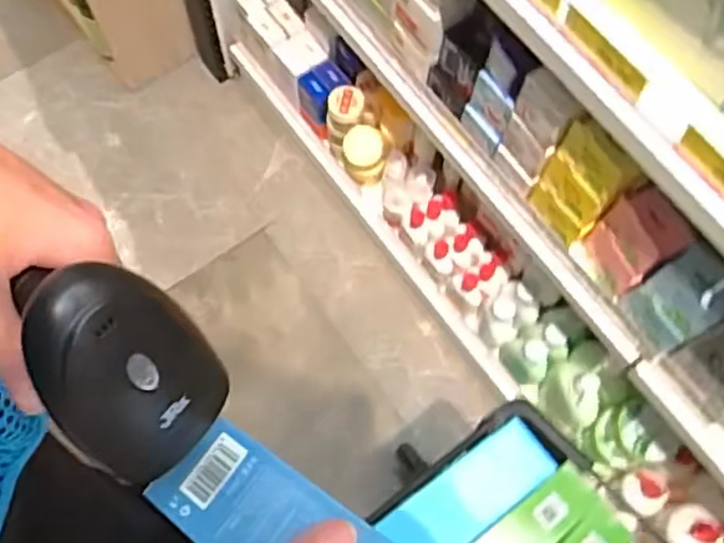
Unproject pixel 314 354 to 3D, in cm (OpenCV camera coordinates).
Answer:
(-9.0, 15.5, 136.1)

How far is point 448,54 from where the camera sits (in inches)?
35.66

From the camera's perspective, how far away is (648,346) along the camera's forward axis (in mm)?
853

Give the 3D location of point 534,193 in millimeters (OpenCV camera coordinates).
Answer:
(207, -94, 876)

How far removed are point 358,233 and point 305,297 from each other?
0.167 m

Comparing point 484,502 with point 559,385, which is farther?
point 559,385

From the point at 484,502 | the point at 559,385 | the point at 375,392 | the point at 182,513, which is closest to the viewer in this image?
the point at 182,513

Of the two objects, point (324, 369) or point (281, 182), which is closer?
point (324, 369)

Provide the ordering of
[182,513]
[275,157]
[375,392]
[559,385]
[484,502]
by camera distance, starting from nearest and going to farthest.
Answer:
1. [182,513]
2. [484,502]
3. [559,385]
4. [375,392]
5. [275,157]

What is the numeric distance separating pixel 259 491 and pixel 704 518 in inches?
35.15

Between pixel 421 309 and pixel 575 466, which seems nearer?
pixel 575 466

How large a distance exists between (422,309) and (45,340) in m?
1.117

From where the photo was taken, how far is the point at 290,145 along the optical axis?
1.496 m

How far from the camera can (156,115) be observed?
154.7 cm

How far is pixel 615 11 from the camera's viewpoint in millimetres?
671

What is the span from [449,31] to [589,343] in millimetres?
518

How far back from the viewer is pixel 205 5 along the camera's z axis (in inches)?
52.85

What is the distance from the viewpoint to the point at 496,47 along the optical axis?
0.814 m

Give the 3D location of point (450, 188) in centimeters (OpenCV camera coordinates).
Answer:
(14.9, -13.8, 121.4)

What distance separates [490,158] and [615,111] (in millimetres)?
285

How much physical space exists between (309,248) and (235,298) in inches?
6.81

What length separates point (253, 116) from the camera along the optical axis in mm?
1534

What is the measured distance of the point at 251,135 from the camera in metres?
1.542
